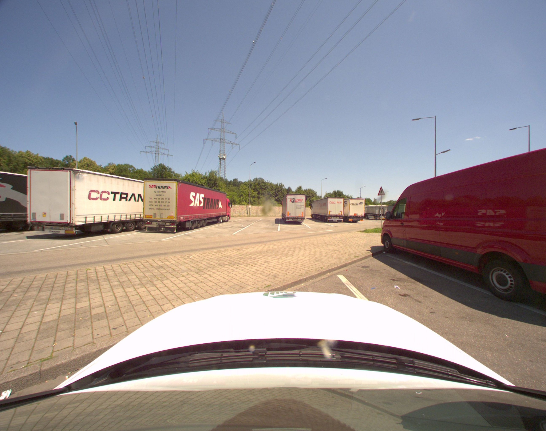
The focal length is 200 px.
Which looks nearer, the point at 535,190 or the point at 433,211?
the point at 535,190

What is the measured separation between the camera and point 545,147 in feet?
10.2

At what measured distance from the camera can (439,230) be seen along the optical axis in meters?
5.14

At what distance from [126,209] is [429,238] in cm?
1832

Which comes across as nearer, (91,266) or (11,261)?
(91,266)

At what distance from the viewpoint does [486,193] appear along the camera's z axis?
3.96 metres

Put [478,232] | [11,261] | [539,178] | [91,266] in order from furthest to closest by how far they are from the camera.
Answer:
[11,261] → [91,266] → [478,232] → [539,178]

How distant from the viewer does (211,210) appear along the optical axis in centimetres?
2239

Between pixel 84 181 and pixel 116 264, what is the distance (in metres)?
10.1

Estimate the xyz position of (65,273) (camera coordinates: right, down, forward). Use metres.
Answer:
(-4.88, 1.34, 4.72)

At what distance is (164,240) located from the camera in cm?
1214

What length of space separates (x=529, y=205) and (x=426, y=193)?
267 cm

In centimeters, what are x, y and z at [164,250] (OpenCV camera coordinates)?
(-464, 148, 847)

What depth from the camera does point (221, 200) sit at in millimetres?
26262

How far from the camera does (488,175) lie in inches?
155

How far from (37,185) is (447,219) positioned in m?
18.7

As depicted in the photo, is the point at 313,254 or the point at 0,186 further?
the point at 0,186

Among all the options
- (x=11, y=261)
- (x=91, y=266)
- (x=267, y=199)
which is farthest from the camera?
(x=267, y=199)

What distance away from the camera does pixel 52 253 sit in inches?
322

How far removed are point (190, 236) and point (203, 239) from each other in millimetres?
1945

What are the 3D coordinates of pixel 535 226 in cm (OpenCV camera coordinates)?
(393, 18, 310)

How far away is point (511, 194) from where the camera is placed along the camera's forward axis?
3.50 metres

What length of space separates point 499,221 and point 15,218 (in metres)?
24.1
